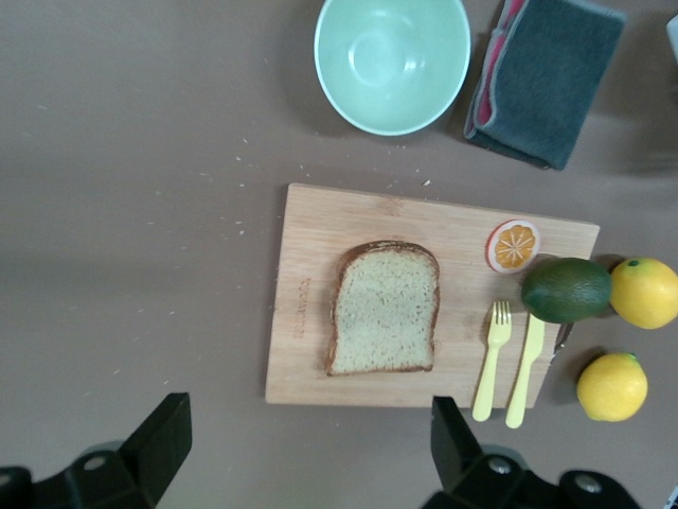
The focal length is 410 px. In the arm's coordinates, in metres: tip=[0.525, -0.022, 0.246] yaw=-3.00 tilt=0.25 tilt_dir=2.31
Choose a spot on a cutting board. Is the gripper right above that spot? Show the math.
Cutting board: at (328, 222)
Where the gripper would land: (290, 241)
Error right in the image ≈ 0.037 m
Error up in the image ≈ 0.016 m
Image right, in the arm's axes = (cos(yaw), sin(yaw)) = (cos(-3.00), sin(-3.00)) = (-0.990, -0.141)
Image up, in the arm's axes = (-sin(yaw), cos(yaw)) = (0.141, -0.990)
Move = error right × image right + error up × image up = 0.037 × (-0.990, -0.141) + 0.016 × (0.141, -0.990) = (-0.034, -0.021) m
Target = tip + move = (0.525, -0.022) + (-0.034, -0.021) = (0.491, -0.043) m
Length of the move = √((-0.034)² + (-0.021)²) = 0.040 m
Lined up (within 0.02 m)? 0.040 ≥ 0.02, so no
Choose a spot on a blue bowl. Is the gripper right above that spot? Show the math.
Blue bowl: at (392, 57)
Where the gripper would land: (290, 241)
Error right in the image ≈ 0.094 m
Error up in the image ≈ 0.157 m
Image right, in the arm's axes = (cos(yaw), sin(yaw)) = (cos(-3.00), sin(-3.00)) = (-0.990, -0.141)
Image up, in the arm's axes = (-sin(yaw), cos(yaw)) = (0.141, -0.990)
Move = error right × image right + error up × image up = 0.094 × (-0.990, -0.141) + 0.157 × (0.141, -0.990) = (-0.071, -0.169) m
Target = tip + move = (0.525, -0.022) + (-0.071, -0.169) = (0.454, -0.191) m
Length of the move = √((-0.071)² + (-0.169)²) = 0.183 m
Lined up (within 0.02 m)? 0.183 ≥ 0.02, so no
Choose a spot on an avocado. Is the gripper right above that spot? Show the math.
Avocado: at (566, 291)
Where the gripper would land: (290, 241)
Error right in the image ≈ 0.250 m
Error up in the image ≈ -0.046 m
Image right, in the arm's axes = (cos(yaw), sin(yaw)) = (cos(-3.00), sin(-3.00)) = (-0.990, -0.141)
Image up, in the arm's axes = (-sin(yaw), cos(yaw)) = (0.141, -0.990)
Move = error right × image right + error up × image up = 0.250 × (-0.990, -0.141) + (-0.046) × (0.141, -0.990) = (-0.254, 0.010) m
Target = tip + move = (0.525, -0.022) + (-0.254, 0.010) = (0.271, -0.012) m
Length of the move = √((-0.254)² + 0.010²) = 0.254 m
Lined up (within 0.02 m)? 0.254 ≥ 0.02, so no
